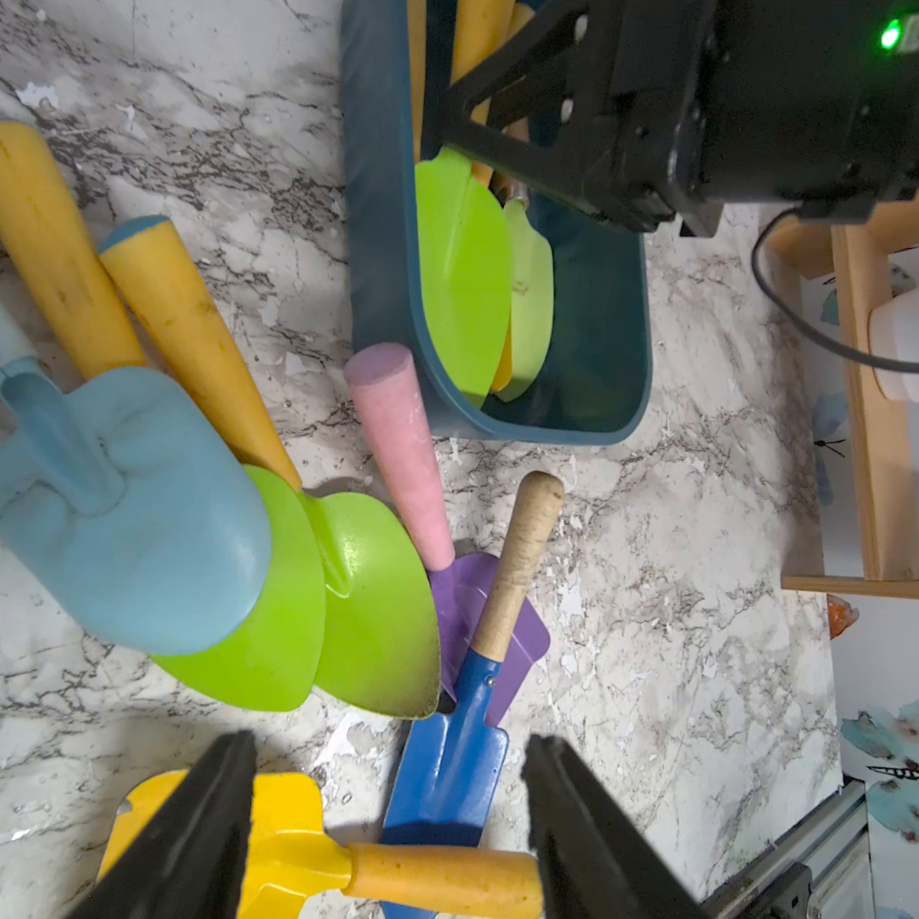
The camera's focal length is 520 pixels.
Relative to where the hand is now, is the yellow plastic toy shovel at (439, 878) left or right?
right
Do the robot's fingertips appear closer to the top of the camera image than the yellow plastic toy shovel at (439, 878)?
yes
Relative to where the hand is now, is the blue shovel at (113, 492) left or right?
left
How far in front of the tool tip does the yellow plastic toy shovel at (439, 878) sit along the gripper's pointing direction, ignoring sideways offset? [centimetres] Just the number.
6.0
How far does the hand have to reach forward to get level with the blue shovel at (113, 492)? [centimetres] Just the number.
7.4
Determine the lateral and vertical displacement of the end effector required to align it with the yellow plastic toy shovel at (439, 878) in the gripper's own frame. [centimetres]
right by 2.2 and down by 15.8
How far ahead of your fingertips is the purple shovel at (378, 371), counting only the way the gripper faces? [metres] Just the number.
0.113
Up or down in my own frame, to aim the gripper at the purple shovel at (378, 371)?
up
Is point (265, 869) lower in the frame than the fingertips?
yes
